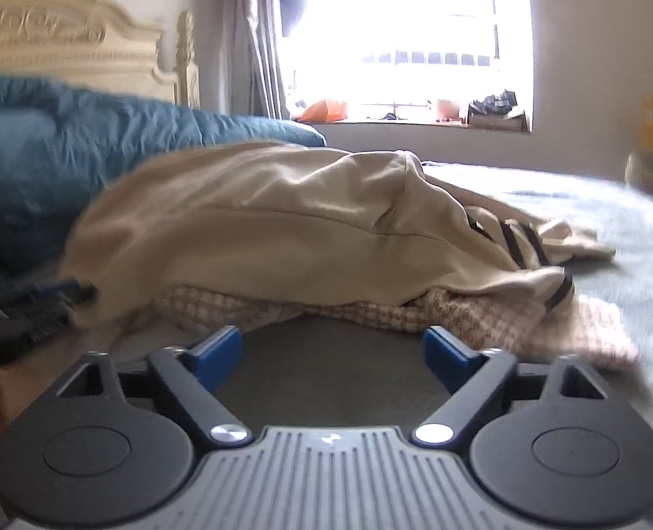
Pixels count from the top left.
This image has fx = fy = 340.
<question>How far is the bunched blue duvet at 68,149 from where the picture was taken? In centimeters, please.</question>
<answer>50.6 cm</answer>
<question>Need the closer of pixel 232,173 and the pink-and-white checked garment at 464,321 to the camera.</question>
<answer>the pink-and-white checked garment at 464,321</answer>
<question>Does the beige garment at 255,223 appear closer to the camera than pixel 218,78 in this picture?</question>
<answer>yes</answer>
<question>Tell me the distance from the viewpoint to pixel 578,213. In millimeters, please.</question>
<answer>660 mm</answer>
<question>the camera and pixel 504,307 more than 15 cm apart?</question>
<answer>yes</answer>
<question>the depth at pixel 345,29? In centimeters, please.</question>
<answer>211.6 cm</answer>
